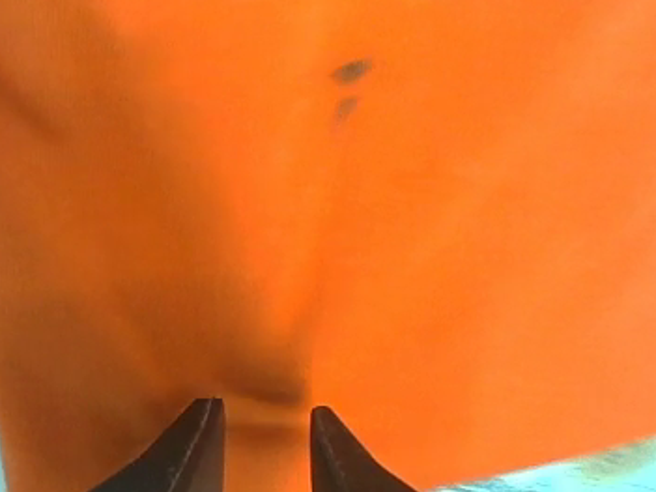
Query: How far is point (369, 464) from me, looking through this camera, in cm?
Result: 10.4 centimeters
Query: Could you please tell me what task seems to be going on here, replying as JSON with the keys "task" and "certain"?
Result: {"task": "possibly handling or folding a piece of fabric with a gripper", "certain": false}
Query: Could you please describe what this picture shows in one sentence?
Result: A close-up view of a bright orange cloth with some folds and two dark smudges, with two dark gripper fingers at the bottom and a pale, bluish-white surface peeking out at the lower right.
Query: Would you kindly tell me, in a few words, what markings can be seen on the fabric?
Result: Two small dark smudges
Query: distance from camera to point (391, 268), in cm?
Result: 14.6 centimeters
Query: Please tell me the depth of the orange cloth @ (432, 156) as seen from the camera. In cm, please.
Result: 13.6 centimeters
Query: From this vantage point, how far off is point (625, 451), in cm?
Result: 24.0 centimeters
